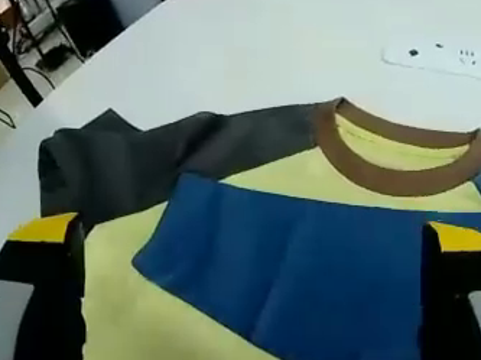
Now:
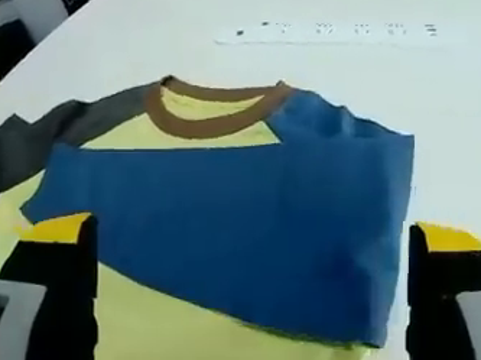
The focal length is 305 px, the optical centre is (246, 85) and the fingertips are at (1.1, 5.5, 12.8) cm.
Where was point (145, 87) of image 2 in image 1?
[307, 108]
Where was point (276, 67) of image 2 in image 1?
[464, 106]
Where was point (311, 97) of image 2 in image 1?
out of view
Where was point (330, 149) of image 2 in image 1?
out of view
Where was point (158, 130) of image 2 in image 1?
[339, 176]
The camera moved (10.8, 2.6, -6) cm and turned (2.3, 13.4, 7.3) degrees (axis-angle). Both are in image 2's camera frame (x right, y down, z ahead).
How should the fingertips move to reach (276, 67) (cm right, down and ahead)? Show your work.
Match in image 1: (464, 106)
Lens distortion: too large to triangulate
Depth by eye ≈ 30.7 cm
Right of the camera = (x - centre x) * depth / focal length = (276 - 246) * 30.7 / 305 = 3.0 cm
Down from the camera = (y - centre y) * depth / focal length = (67 - 85) * 30.7 / 305 = -1.8 cm
Offset = (right, down, depth) - fingertips = (3.0, -1.8, 30.7) - (1.1, 5.5, 12.8) = (1.9, -7.3, 17.9) cm
Between the fingers? no
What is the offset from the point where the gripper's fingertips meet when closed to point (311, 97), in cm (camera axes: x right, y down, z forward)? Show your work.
Match in image 1: out of view, so can't triangulate
Depth by eye ≈ 25.6 cm
Right of the camera = (x - centre x) * depth / focal length = (311 - 246) * 25.6 / 305 = 5.5 cm
Down from the camera = (y - centre y) * depth / focal length = (97 - 85) * 25.6 / 305 = 1.0 cm
Offset = (right, down, depth) - fingertips = (5.5, 1.0, 25.6) - (1.1, 5.5, 12.8) = (4.4, -4.5, 12.8) cm
Between the fingers? no
